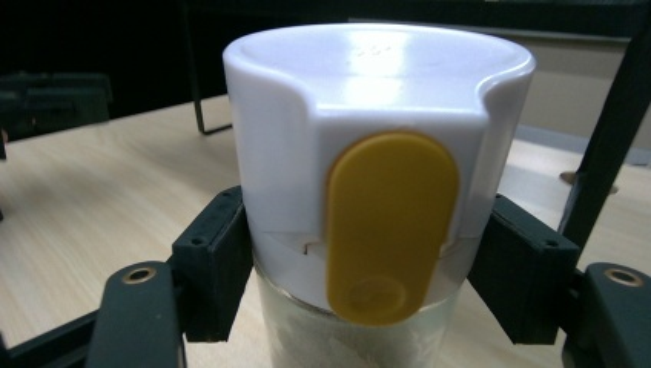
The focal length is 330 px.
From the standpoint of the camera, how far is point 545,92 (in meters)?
1.182

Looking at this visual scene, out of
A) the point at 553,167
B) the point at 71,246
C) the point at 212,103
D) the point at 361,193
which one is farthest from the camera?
the point at 212,103

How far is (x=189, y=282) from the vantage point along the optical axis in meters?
0.071

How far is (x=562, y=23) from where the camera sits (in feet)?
0.436

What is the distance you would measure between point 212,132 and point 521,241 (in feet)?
1.495

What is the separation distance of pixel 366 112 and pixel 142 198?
32.2cm

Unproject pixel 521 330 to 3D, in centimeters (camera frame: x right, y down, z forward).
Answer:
(4.4, 3.3, 7.4)

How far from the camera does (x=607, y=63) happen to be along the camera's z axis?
41.54 inches

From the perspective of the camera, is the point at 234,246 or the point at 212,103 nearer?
the point at 234,246

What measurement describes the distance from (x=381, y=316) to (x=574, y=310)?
0.129 feet

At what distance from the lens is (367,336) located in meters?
0.076

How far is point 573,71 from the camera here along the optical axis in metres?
1.112

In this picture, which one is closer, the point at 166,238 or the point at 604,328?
the point at 604,328

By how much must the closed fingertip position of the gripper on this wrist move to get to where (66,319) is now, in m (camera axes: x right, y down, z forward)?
(-0.162, 0.074, 0.085)

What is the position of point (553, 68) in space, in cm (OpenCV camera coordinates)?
(78.5, -39.9, 114.0)

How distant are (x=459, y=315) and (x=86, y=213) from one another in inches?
12.26

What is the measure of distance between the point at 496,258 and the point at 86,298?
24.1cm

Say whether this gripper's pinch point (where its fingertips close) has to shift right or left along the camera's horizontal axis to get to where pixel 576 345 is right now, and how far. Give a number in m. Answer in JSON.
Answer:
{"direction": "right", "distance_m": 0.041}

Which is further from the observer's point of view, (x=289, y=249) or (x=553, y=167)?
(x=553, y=167)

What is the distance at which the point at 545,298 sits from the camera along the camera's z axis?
0.072 metres

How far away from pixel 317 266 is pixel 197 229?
1.12 inches

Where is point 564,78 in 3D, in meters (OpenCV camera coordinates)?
(0.819, -0.361, 1.135)

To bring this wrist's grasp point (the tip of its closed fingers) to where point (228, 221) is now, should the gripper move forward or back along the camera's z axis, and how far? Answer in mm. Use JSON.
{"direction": "back", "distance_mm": 34}

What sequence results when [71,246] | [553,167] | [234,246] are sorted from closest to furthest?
[234,246] < [71,246] < [553,167]

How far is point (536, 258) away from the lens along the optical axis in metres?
0.069

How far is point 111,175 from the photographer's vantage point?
13.94 inches

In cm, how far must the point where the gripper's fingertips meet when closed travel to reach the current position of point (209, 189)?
25.5
